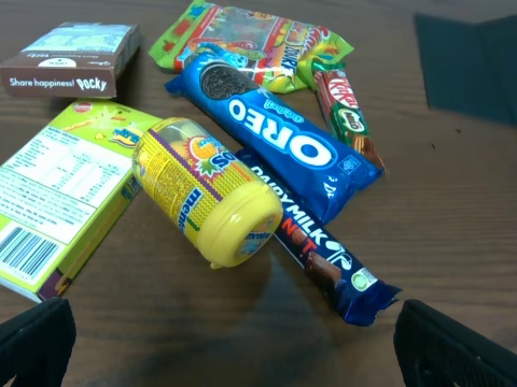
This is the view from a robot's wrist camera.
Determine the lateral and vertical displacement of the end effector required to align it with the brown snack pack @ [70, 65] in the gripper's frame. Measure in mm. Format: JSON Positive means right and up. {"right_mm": -113, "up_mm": 46}
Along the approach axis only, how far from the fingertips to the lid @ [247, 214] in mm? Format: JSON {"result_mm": 90}
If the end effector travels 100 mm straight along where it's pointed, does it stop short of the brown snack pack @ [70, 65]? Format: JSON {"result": true}
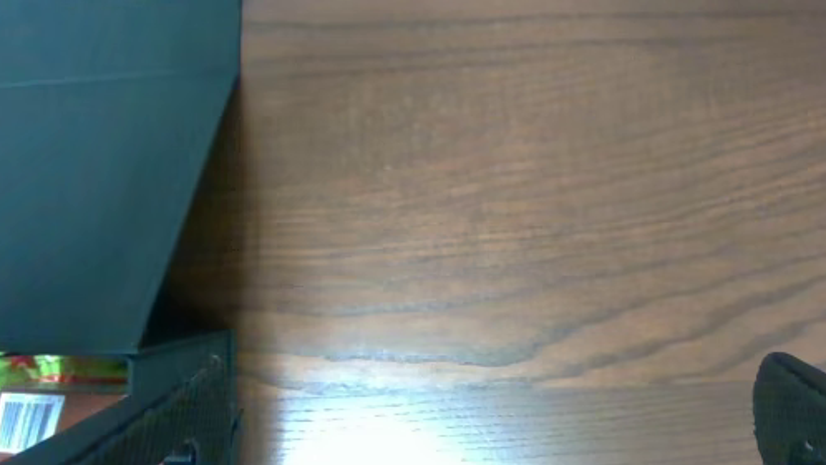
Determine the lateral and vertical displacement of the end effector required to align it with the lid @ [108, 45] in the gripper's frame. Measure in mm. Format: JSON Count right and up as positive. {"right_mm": -258, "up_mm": 16}
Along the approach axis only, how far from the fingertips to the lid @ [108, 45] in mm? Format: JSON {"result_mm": 300}
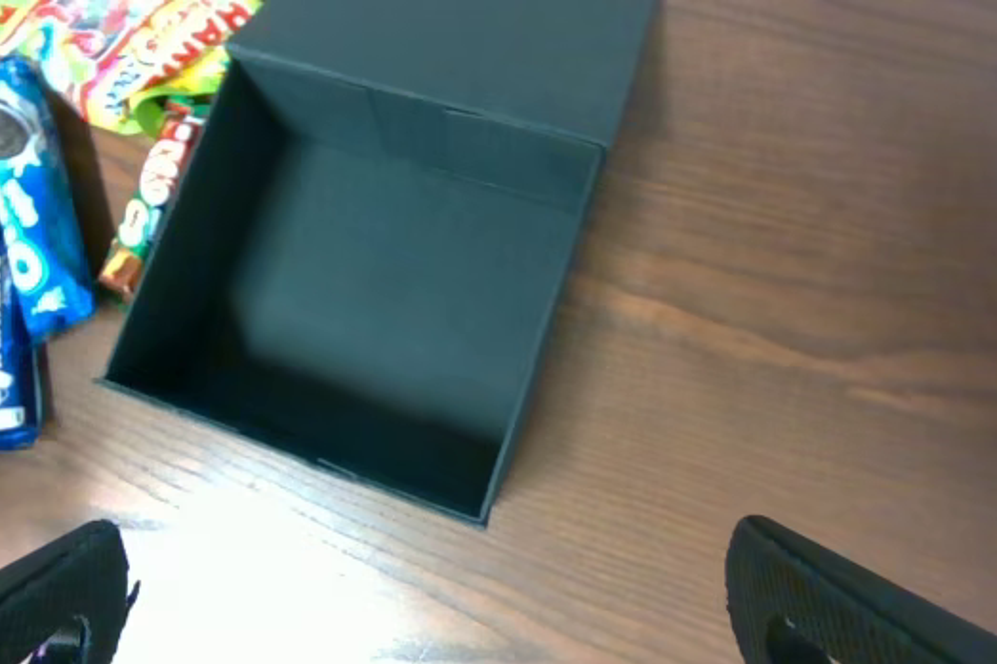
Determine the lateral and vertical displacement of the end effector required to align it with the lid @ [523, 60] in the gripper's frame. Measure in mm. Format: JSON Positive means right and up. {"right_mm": 53, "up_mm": 71}
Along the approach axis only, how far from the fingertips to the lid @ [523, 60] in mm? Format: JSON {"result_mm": 277}
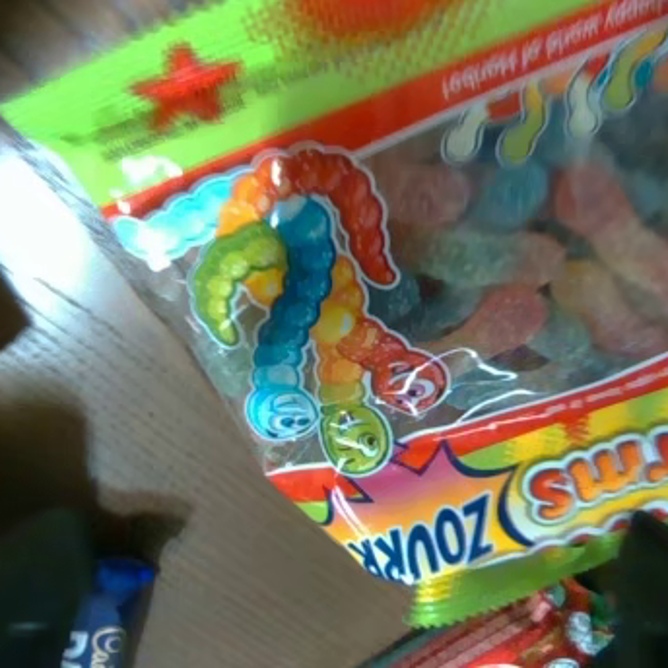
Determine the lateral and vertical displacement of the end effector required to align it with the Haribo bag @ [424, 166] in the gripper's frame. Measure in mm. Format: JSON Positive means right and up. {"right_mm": 16, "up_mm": 46}
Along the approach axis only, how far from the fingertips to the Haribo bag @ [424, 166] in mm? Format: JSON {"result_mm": 48}
